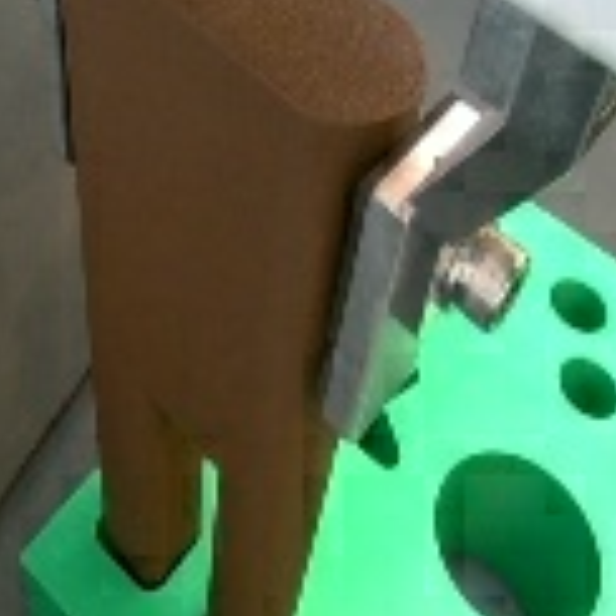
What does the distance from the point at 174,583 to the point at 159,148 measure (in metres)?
0.13

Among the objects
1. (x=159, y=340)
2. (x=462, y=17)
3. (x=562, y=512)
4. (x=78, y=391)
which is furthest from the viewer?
(x=462, y=17)

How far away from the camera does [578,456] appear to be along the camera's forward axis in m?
0.28

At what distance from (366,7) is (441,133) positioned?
0.073 ft

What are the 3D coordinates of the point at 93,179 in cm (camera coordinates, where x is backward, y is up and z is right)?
(-15.3, 1.9, -4.2)

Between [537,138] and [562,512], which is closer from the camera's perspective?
[537,138]

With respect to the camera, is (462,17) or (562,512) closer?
(562,512)

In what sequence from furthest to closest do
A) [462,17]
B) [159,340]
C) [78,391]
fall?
[462,17] → [78,391] → [159,340]

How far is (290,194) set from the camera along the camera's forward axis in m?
0.12

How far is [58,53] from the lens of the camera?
0.15 metres

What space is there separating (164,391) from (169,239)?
0.111ft

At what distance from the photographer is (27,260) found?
0.987ft

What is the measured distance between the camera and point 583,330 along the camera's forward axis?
1.125 ft

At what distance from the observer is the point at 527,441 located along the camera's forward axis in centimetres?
28.5

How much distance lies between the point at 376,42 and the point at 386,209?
0.02 metres

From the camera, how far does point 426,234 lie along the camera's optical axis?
113mm

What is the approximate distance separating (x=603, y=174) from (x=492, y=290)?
0.38m

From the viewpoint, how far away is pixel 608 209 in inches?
17.54

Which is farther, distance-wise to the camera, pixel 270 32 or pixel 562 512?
pixel 562 512

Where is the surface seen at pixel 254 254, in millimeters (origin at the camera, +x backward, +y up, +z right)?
(-129, 6, -9)

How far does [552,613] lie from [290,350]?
19.0 centimetres

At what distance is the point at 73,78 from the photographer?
144 millimetres

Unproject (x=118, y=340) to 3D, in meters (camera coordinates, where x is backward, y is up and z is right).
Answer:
(-0.172, -0.005, -0.042)
